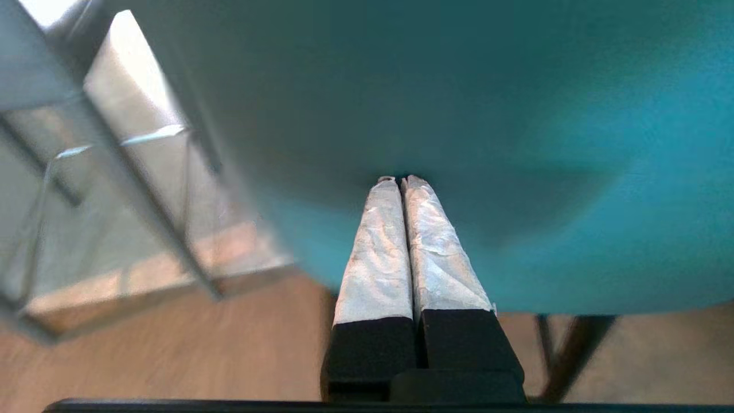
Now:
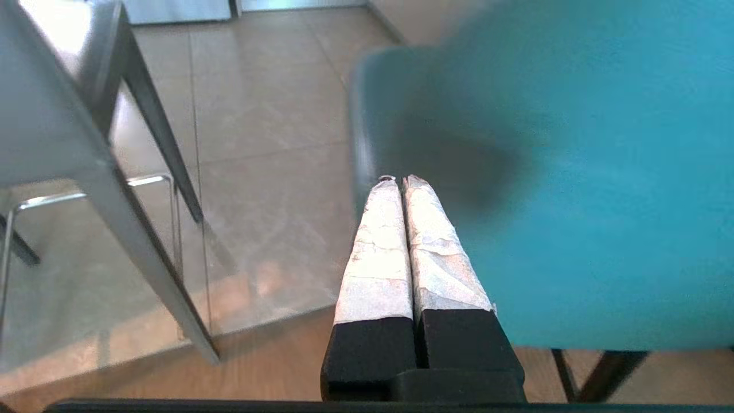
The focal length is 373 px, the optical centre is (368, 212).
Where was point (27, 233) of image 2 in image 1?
[69, 178]
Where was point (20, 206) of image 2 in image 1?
[59, 155]
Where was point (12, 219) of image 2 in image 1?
[52, 165]
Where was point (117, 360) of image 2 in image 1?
[134, 291]
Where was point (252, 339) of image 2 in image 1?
[251, 283]
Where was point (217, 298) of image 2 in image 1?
[224, 244]
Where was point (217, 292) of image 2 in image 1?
[224, 239]
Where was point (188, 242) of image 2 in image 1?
[201, 194]
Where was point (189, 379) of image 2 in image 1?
[192, 312]
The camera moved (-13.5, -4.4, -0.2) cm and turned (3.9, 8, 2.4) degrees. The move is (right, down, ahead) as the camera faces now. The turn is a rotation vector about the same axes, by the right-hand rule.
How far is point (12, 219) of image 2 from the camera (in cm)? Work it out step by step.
Same point in image 1: (52, 165)
Lens distortion: small
Corrected for the turn = (52, 165) rotated by (-3.9, -8, -2.4) degrees = (-49, 202)
Disparity in x = -49 - 12 = -61 px
Pixels from centre = -49 - 368 = -417 px
Depth = (focal length · move right - pixels from centre · move ahead) / disparity = (373 · (-13.5) - (-417) · (-0.2)) / (-61) = (-5035.5 - 83.4) / (-61) = -5118.9 / (-61) = 83.9 cm
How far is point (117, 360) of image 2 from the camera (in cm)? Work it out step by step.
Same point in image 1: (134, 291)
Lens distortion: small
Corrected for the turn = (134, 291) rotated by (-3.9, -8, -2.4) degrees = (53, 340)
Disparity in x = 53 - 117 = -64 px
Pixels from centre = 53 - 368 = -315 px
Depth = (focal length · move right - pixels from centre · move ahead) / disparity = (373 · (-13.5) - (-315) · (-0.2)) / (-64) = (-5035.5 - 63) / (-64) = -5098.5 / (-64) = 79.7 cm
